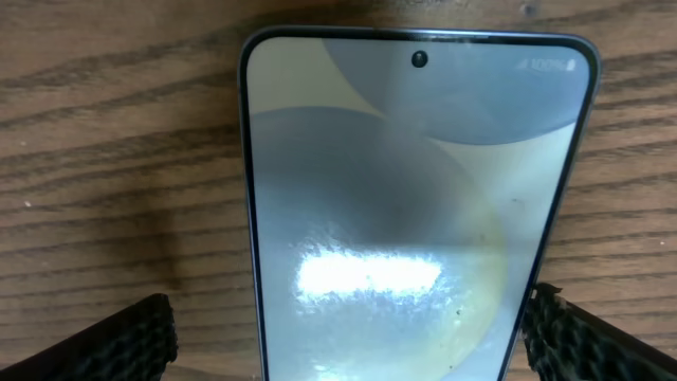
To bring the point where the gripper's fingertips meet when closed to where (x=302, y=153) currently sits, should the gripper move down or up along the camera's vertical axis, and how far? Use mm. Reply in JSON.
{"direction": "up", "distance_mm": 42}

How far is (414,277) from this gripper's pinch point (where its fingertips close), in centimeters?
2.4

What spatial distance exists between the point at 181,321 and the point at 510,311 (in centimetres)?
8.7

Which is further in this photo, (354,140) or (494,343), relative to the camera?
(494,343)

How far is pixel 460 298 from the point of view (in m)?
0.093

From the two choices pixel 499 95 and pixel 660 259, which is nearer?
pixel 499 95

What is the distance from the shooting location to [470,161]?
0.078m

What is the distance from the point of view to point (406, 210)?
0.272 ft

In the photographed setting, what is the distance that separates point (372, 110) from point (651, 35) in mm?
63

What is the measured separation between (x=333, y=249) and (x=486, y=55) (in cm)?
5.6

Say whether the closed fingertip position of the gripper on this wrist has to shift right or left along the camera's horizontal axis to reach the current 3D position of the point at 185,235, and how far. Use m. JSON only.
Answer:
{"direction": "left", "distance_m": 0.042}

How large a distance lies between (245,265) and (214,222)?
0.016 m

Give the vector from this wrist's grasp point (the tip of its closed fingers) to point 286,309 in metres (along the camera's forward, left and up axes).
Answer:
(0.001, 0.014, 0.001)

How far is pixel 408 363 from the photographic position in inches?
4.09

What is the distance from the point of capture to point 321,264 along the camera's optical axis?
3.52 inches

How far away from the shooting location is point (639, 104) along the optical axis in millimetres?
81

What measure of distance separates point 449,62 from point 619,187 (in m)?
0.060

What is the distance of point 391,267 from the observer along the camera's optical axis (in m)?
0.089

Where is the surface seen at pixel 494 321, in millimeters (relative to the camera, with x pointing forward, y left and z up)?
(96, -44, -37)

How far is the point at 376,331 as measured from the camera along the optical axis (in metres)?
0.099

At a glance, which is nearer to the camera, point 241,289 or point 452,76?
point 452,76

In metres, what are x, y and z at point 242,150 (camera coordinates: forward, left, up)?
(0.079, 0.022, 0.009)

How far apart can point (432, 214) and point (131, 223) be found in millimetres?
81

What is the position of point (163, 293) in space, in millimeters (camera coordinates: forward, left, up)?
(105, 54, -31)

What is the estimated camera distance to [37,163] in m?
0.088
